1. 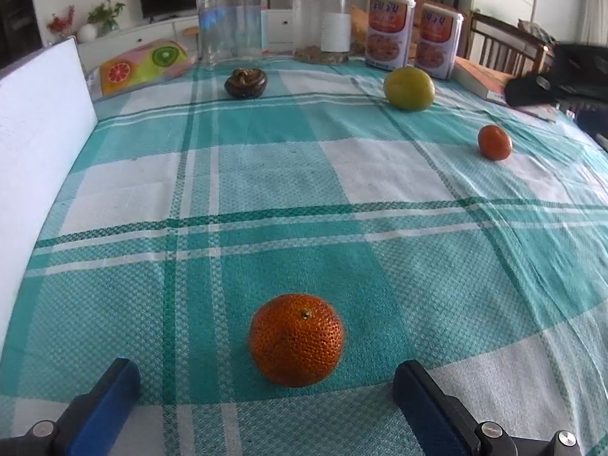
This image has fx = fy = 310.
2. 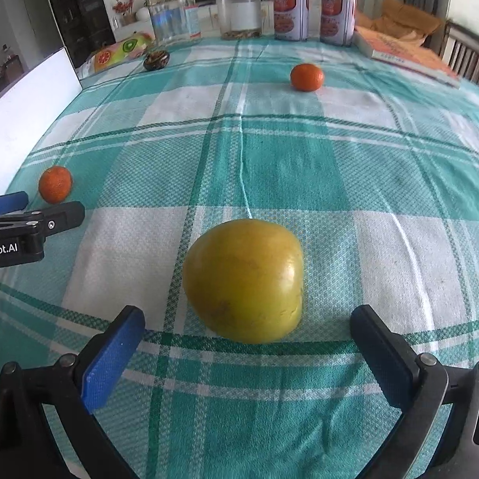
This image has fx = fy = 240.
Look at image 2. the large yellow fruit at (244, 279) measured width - 45 millimeters
